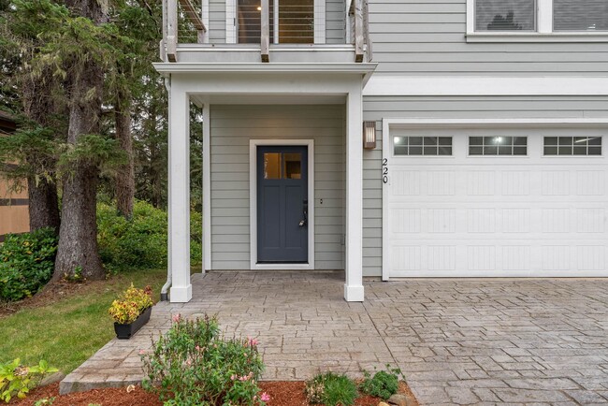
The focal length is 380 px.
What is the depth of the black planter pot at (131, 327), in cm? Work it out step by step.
Edge pixels: (114, 329), (151, 313)
Physical size ≈ 36.5 cm
Size in pixels = √((151 − 114)² + (329 − 313)²) = 40 px
Distance = focal length × physical size ÷ size in pixels = 380 × 36.5 ÷ 40 = 346.8 cm
